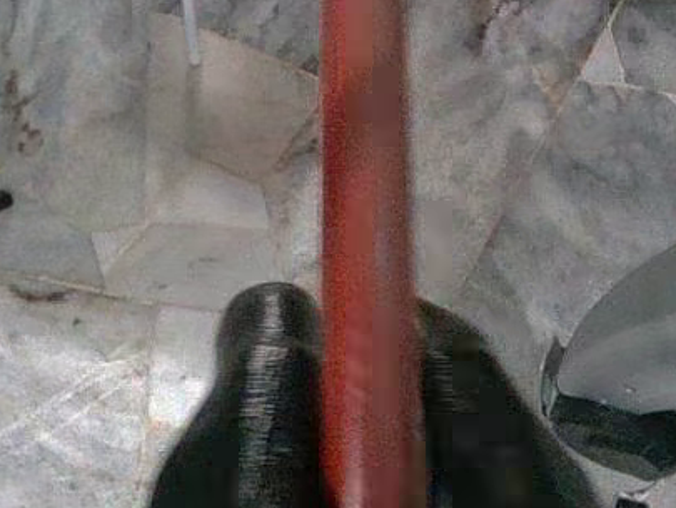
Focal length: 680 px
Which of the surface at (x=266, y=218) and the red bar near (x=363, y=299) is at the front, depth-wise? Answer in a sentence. It's the red bar near (x=363, y=299).
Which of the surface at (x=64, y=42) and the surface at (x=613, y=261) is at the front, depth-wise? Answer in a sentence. It's the surface at (x=613, y=261).
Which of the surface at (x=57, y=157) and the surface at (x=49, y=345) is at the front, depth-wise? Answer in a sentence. It's the surface at (x=49, y=345).
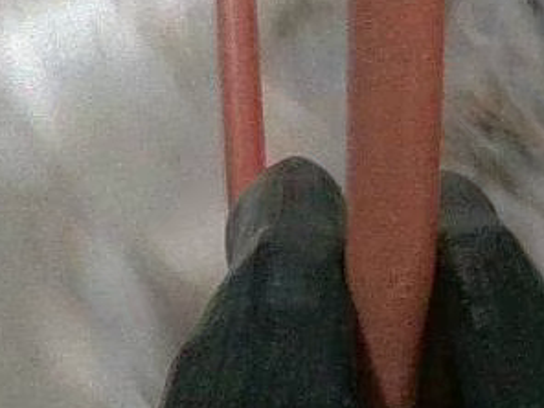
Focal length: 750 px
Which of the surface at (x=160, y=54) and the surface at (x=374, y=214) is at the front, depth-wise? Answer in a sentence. It's the surface at (x=374, y=214).
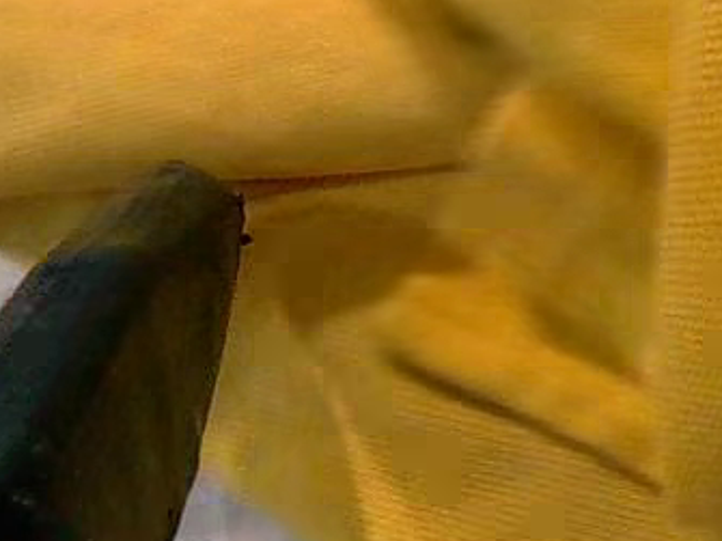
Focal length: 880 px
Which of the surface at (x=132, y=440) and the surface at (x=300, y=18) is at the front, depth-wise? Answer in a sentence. It's the surface at (x=132, y=440).
